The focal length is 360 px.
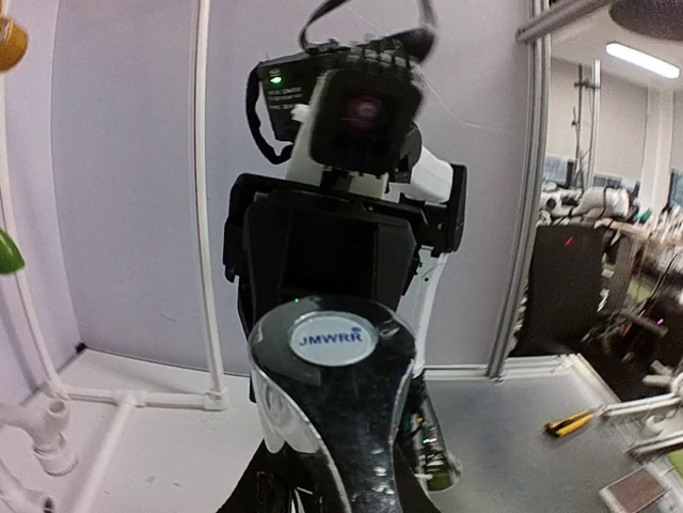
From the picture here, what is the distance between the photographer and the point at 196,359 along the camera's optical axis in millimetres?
784

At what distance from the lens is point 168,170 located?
0.667m

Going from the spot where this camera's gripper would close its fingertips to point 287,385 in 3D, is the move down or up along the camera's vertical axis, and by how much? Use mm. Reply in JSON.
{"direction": "up", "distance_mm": 30}

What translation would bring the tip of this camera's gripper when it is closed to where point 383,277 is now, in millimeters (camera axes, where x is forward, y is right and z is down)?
(54, 21, -41)

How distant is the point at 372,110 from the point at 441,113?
555 millimetres

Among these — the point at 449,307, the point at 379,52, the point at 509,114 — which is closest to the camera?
the point at 379,52

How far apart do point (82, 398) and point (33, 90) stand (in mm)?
688

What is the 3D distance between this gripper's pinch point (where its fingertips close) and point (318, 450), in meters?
0.050

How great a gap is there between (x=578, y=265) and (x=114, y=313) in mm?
1572

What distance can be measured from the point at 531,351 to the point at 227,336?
1001mm

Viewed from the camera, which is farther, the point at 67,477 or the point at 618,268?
the point at 618,268

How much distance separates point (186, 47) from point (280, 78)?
54.9 cm

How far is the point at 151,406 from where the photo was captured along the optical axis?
0.621 m

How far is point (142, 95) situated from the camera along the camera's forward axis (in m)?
0.626

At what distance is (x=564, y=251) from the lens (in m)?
1.188

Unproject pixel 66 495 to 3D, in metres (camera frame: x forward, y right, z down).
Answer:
(0.375, -0.420, 0.387)

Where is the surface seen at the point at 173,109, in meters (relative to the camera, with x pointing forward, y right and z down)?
(0.630, -0.311, -0.274)

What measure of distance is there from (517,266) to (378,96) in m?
0.661

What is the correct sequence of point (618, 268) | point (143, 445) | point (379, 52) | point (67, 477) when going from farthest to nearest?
point (618, 268), point (143, 445), point (67, 477), point (379, 52)

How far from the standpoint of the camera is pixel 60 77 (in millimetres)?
621

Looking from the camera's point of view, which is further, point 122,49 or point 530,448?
point 122,49

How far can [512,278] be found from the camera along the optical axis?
0.679 m

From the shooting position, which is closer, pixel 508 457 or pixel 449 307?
pixel 508 457

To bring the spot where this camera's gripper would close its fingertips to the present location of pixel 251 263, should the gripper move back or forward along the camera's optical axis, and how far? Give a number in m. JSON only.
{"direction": "forward", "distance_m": 0.047}

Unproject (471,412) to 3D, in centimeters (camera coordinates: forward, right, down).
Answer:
(63.7, 27.5, 32.1)

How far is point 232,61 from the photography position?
23.55 inches

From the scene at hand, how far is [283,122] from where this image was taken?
216 millimetres
